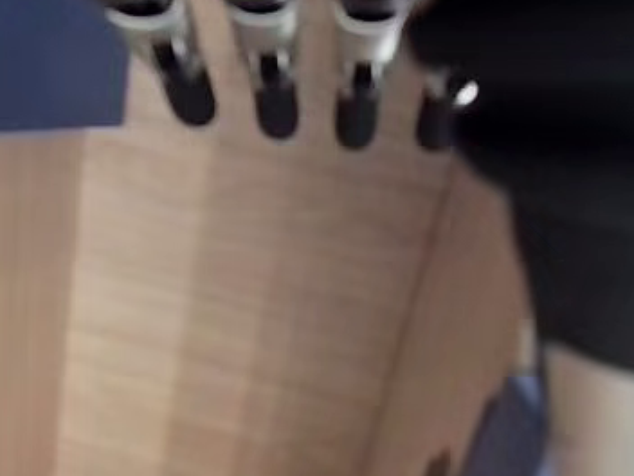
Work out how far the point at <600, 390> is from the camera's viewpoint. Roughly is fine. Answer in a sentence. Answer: I'd say 64 mm.
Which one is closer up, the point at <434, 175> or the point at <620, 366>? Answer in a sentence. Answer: The point at <620, 366> sits closer.
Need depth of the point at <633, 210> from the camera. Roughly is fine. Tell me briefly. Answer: Depth: 47 mm.
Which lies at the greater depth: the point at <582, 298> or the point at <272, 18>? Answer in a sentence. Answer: The point at <272, 18> lies farther out.
